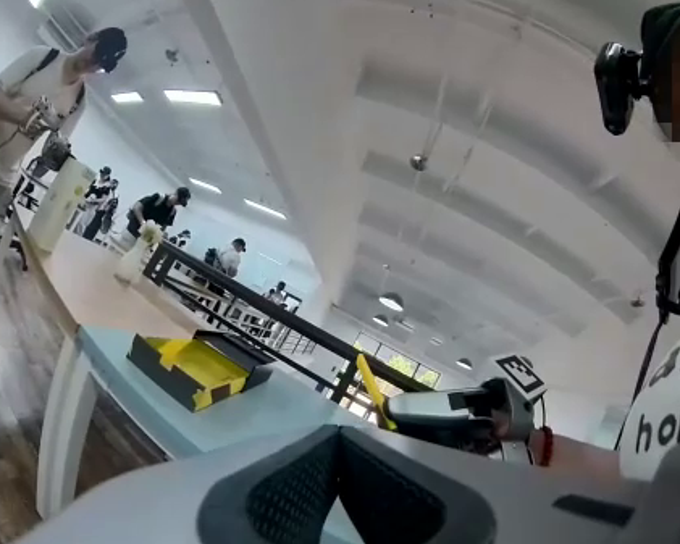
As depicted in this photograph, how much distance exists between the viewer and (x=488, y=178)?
2.745 metres

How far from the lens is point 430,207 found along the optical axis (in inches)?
143.53

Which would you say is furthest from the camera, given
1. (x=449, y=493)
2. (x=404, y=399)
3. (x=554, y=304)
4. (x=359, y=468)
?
(x=554, y=304)

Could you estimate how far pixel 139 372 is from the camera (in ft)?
1.169

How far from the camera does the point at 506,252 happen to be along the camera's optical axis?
11.409 ft

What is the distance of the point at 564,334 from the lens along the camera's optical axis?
3802mm

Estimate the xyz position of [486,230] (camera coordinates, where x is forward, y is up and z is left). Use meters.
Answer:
(3.391, 0.684, -2.185)

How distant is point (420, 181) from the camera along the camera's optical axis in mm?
3389

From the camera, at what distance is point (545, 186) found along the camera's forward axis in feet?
7.685

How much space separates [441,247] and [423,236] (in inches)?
14.91

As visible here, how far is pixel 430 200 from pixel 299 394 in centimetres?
345.9

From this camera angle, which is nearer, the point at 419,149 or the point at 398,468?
the point at 398,468

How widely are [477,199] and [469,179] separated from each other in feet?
1.092

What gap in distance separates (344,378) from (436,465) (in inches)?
45.76

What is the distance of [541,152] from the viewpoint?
81.32 inches

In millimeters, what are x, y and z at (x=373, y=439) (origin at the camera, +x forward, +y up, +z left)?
(81, -65, -14)

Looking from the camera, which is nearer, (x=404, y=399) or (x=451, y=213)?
(x=404, y=399)

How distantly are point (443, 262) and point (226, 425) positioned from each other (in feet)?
14.912

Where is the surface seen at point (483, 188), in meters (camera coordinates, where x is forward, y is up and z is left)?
(2.911, 1.136, -1.840)

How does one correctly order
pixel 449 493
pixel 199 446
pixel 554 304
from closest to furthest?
pixel 449 493, pixel 199 446, pixel 554 304

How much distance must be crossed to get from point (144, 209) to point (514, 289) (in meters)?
5.585

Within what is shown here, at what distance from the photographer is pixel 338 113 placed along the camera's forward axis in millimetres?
2601

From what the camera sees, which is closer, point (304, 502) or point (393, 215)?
point (304, 502)
